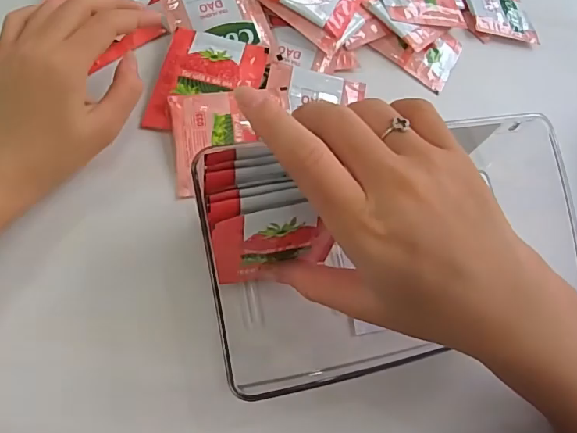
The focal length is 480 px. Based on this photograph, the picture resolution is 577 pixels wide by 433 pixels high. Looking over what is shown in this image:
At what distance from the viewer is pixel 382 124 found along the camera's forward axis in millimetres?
207

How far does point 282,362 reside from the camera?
258mm

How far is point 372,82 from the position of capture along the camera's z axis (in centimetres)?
33.3

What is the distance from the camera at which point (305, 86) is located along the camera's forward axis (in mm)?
310

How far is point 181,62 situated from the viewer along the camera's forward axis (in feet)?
0.988

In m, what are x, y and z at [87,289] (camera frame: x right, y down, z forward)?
(-0.113, 0.041, 0.253)

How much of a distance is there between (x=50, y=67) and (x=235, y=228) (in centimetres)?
12.7

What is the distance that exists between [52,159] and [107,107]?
0.042m

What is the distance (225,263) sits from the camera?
239 millimetres

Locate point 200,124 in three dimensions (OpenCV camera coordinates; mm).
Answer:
(-53, -57, 289)

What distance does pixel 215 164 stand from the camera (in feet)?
0.678

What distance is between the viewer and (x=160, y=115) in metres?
0.293

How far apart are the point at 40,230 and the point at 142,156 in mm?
78

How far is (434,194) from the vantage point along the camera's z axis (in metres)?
0.189

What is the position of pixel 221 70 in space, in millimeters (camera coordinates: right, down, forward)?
(-41, -95, 302)
